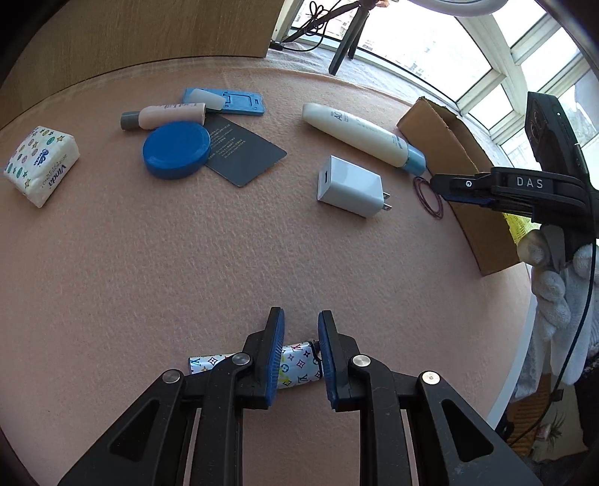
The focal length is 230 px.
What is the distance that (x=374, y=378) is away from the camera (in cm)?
6.6

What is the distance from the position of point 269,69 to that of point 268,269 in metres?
0.259

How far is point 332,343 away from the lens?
9.3cm

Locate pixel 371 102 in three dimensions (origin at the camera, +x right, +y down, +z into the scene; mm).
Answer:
(109, -236, 287)

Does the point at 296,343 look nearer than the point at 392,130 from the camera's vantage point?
Yes

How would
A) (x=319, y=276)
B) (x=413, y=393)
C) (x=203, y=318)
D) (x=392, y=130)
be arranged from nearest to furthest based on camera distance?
(x=413, y=393) < (x=203, y=318) < (x=319, y=276) < (x=392, y=130)

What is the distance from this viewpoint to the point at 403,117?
263 millimetres

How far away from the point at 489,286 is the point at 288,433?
12.29 inches

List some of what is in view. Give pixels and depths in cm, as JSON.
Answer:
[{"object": "small monogram-print pouch", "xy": [296, 368], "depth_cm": 11.0}, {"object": "blue round lid", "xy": [176, 150], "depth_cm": 12.6}, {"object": "pink worktop", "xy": [187, 262], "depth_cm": 11.9}]

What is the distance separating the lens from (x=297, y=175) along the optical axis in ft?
0.559

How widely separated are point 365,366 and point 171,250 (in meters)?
0.115

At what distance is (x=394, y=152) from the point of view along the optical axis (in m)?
0.202

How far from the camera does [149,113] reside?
4.78 inches

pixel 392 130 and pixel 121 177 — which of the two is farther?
pixel 392 130

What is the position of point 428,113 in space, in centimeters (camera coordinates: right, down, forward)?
(16.9, -18.8, 22.7)

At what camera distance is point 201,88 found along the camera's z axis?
0.169m

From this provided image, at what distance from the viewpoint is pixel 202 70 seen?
18.6cm
